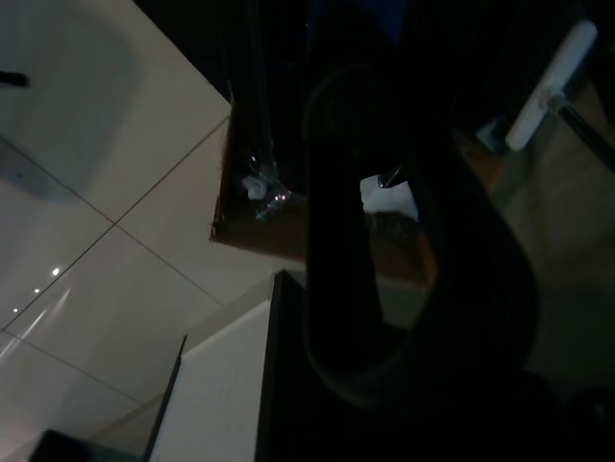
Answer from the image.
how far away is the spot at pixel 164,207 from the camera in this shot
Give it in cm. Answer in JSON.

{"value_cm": 85.8}

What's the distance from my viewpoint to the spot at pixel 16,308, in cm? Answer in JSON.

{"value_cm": 100.1}

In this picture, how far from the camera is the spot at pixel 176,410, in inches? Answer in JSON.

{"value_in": 33.6}

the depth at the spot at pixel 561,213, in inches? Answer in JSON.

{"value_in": 34.8}

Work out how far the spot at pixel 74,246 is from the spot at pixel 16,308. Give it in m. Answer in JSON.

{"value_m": 0.284}

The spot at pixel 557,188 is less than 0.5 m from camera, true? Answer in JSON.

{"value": false}

